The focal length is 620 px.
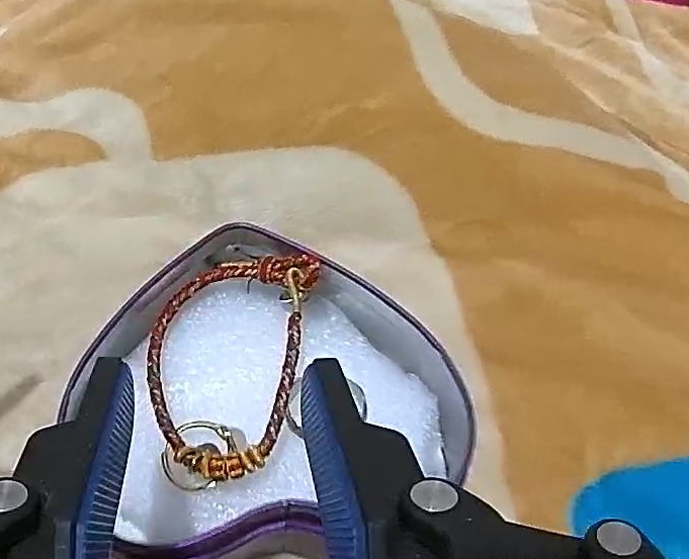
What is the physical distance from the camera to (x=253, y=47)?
0.243m

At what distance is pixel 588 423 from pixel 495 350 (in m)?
0.039

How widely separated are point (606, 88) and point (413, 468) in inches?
15.85

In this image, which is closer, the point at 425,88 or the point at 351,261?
the point at 351,261

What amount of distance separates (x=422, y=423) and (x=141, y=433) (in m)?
0.070

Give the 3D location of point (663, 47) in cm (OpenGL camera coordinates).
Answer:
(28.3, 18.5, -46.0)

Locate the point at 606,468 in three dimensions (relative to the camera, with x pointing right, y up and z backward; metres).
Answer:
(0.082, -0.057, -0.173)

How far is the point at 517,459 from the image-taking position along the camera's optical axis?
0.174 meters

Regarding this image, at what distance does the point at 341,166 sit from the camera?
0.739ft

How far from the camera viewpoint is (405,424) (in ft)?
0.514

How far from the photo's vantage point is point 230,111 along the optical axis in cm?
23.1

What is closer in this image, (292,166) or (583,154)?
(292,166)

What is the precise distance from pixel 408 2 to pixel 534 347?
17.4 centimetres

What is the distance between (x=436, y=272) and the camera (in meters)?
0.210

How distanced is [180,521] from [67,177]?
0.148 metres

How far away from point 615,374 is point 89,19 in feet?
0.852

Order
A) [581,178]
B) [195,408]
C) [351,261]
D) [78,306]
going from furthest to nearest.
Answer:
[581,178] > [351,261] > [78,306] > [195,408]

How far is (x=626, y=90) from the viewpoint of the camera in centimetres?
41.4

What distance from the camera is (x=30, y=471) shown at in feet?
0.265

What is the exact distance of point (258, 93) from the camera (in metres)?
0.234

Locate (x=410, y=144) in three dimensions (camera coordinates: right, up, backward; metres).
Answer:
(0.026, 0.050, -0.232)

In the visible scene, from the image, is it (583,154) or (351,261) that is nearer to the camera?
(351,261)

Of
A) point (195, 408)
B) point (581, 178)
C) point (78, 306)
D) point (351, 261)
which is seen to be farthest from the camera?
point (581, 178)
